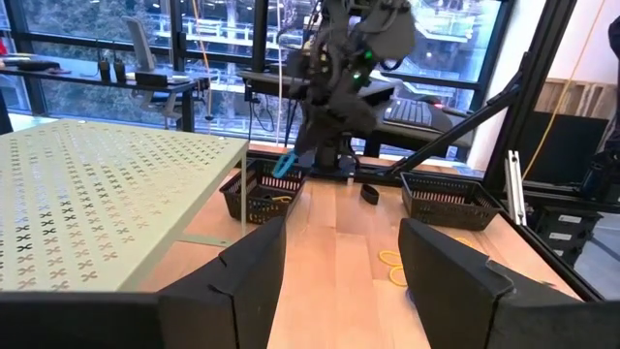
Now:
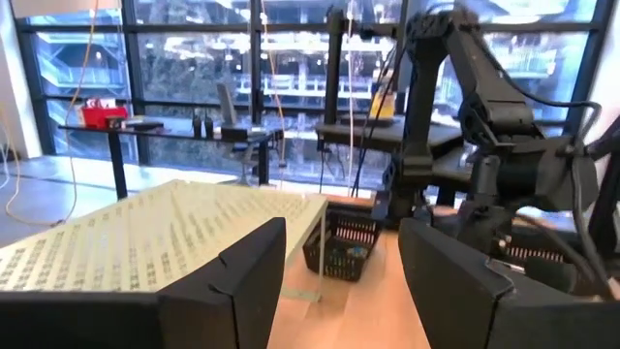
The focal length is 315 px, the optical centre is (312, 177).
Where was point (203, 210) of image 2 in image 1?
[101, 152]
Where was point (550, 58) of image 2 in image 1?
[469, 24]
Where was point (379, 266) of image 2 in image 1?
[303, 211]
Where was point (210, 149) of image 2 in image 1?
[127, 100]
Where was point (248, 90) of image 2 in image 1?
[168, 33]
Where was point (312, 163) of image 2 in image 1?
[243, 118]
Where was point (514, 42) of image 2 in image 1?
[441, 4]
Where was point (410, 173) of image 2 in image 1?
[336, 121]
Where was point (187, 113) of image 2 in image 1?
[94, 56]
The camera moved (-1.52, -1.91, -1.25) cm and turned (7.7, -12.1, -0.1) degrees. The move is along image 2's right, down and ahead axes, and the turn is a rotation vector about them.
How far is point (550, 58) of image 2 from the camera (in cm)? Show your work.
Same point in image 1: (469, 24)
Lens distortion: small
Corrected for the turn = (469, 24) rotated by (-7.7, 12.1, 0.1) degrees = (551, 57)
Shift in x = 551 - 550 = 1 px, too small to triangulate
Depth: about 283.2 cm
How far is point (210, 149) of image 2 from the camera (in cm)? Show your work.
Same point in image 1: (127, 100)
Lens distortion: small
Corrected for the turn = (127, 100) rotated by (-7.7, 12.1, 0.1) degrees = (211, 148)
Shift in x = 211 - 210 = 1 px, too small to triangulate
Depth: about 347.1 cm
